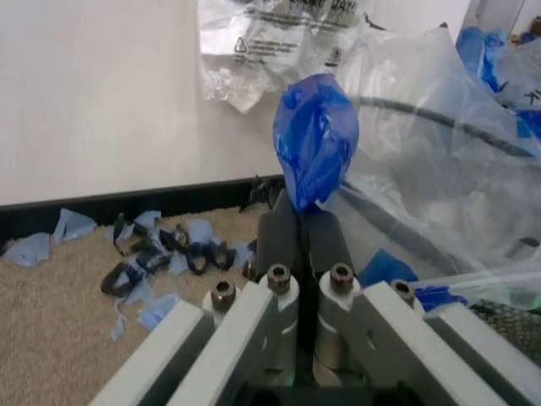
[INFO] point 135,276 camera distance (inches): 17
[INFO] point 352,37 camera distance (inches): 20
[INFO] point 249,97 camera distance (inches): 18
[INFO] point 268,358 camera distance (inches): 3
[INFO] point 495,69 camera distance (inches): 35
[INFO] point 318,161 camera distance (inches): 5
